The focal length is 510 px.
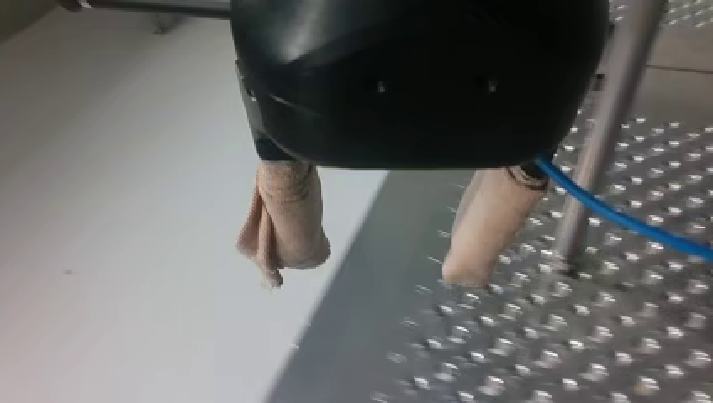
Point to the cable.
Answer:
(621, 220)

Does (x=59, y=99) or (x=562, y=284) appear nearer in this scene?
(x=562, y=284)

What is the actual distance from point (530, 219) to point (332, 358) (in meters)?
0.134

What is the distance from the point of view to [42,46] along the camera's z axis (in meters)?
1.780

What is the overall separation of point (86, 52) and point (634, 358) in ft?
6.232

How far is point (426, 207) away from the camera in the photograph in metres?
0.297

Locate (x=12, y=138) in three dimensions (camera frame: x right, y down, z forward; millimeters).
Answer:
(-940, -212, 1375)

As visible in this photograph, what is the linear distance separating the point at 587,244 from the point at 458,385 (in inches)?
4.25

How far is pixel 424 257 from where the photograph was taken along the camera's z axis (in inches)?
10.67

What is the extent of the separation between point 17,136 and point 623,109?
157.5 centimetres

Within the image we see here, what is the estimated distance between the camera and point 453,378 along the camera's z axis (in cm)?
22.3

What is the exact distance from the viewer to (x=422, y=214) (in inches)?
11.55

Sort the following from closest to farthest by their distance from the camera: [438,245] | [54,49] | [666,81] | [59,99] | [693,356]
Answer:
[693,356] → [438,245] → [666,81] → [59,99] → [54,49]

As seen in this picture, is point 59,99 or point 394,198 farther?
point 59,99

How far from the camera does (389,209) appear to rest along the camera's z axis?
298 millimetres

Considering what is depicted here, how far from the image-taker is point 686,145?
0.313 metres

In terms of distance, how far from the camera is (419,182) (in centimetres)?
31.2

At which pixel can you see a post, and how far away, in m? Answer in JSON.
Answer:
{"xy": [606, 143], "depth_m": 0.203}

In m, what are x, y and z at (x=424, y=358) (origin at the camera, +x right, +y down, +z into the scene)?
(0.028, 0.064, 0.231)
